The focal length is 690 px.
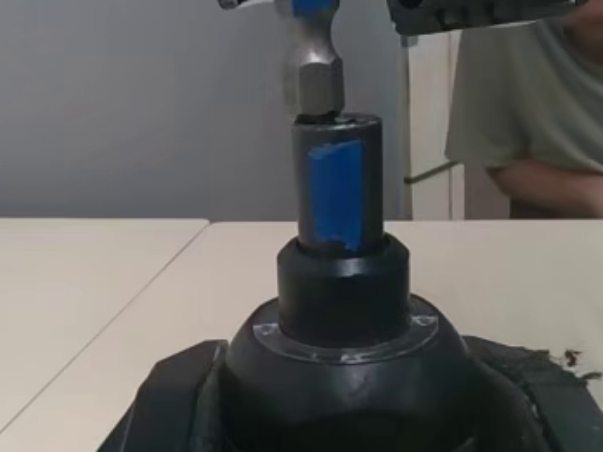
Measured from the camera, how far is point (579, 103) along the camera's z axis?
2.873ft

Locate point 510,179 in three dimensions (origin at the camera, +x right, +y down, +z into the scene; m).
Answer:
(0.277, -0.060, 0.924)

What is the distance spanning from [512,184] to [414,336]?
2.915 ft

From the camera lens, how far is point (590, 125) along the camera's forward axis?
87.4cm

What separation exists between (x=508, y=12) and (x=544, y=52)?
0.790 meters

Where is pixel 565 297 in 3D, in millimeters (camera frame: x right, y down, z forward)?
(155, 42, 401)

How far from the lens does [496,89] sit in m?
0.908

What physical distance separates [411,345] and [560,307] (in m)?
0.339

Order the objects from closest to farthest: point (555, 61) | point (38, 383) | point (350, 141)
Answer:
point (350, 141) < point (38, 383) < point (555, 61)

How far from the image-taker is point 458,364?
0.077m

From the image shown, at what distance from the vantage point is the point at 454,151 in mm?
928

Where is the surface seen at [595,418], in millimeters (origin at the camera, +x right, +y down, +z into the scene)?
(29, 19, 67)

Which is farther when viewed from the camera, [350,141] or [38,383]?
[38,383]

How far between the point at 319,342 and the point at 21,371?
34.1 cm

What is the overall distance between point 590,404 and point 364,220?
0.030 meters

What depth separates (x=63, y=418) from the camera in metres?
0.324

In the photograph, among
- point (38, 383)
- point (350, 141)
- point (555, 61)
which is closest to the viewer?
point (350, 141)

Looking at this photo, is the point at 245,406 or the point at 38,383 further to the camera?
the point at 38,383

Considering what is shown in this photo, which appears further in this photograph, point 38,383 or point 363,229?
point 38,383

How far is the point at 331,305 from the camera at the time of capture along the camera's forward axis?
7.6 cm

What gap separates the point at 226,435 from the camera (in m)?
0.080

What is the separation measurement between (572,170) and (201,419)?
914 millimetres

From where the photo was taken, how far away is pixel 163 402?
7.2 centimetres
